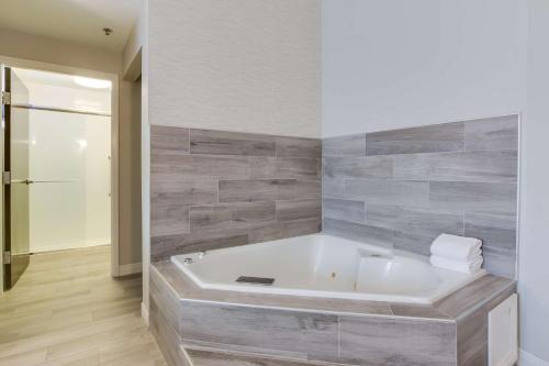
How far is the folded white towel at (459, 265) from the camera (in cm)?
168.1
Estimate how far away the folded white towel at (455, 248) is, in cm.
170.1
